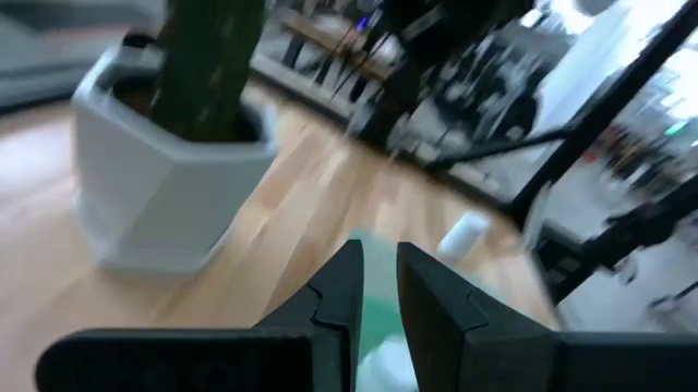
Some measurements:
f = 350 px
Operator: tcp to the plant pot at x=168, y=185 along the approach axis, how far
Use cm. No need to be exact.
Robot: 12
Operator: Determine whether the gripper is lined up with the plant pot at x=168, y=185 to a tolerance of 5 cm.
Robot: no
